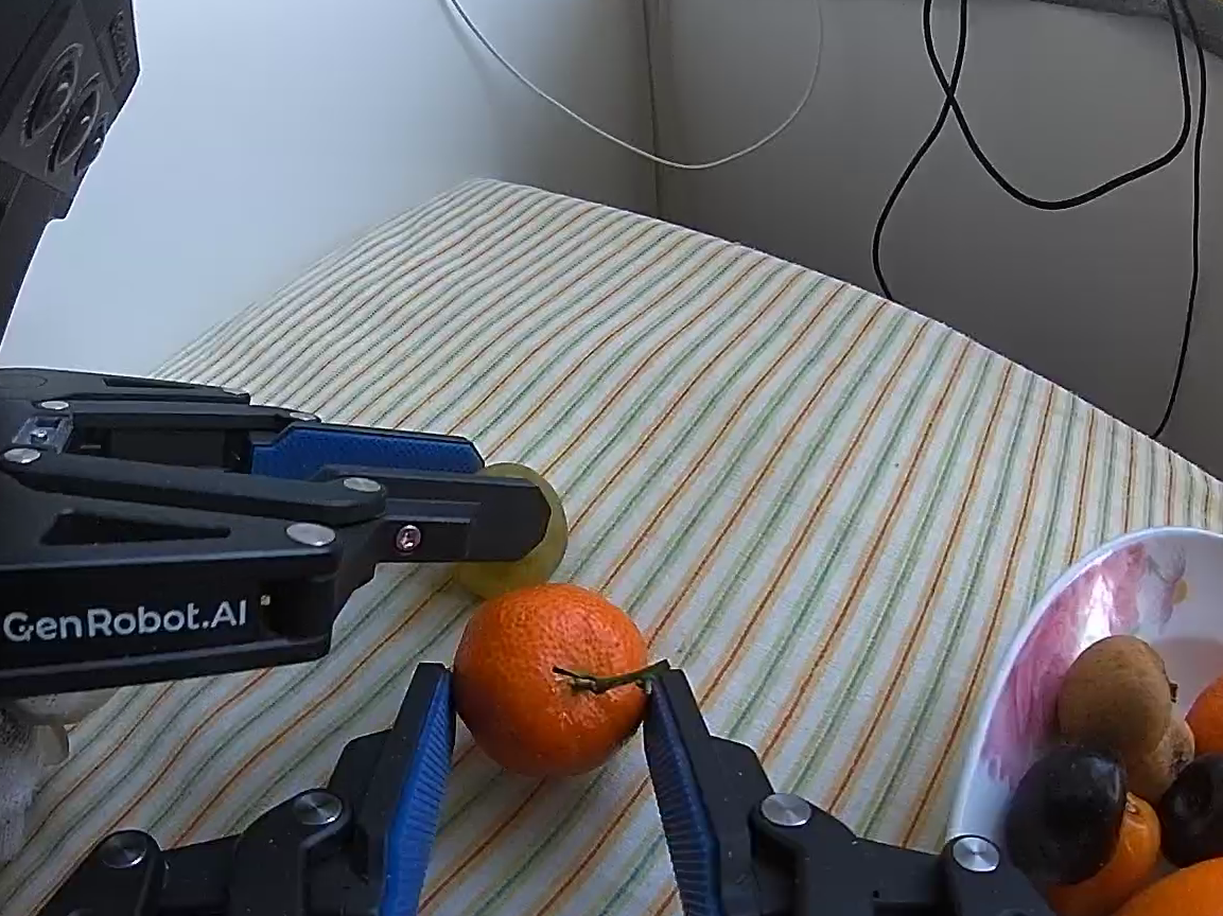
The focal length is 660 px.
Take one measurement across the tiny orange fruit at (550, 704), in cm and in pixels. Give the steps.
True span ≈ 3.5 cm
Opposite edges: (550, 584), (550, 775)
Apparent span = 775 − 584 = 191 px
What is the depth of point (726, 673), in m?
0.142
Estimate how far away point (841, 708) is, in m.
0.131
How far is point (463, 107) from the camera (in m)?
0.323
